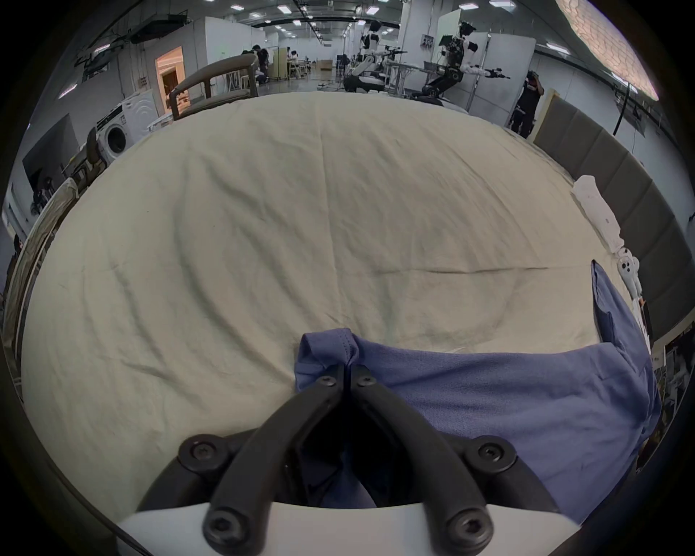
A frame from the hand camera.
Query: Tell me the distance from the camera to point (377, 127). No need to be exact. Reply in plain English.
Result: The depth of point (377, 127) is 11 inches.
Query: From where this photo was taken, how far away is point (397, 207)? No need to be exact. Reply in plain English.
Result: In camera coordinates, point (397, 207) has a depth of 6 inches.
Query: How far is point (338, 143) from me, looking through this camera? No need to be exact. Reply in plain English.
Result: The depth at point (338, 143) is 9 inches.
Query: Is point (201, 142) at a shallower depth than point (303, 348)? (yes/no)
Result: no
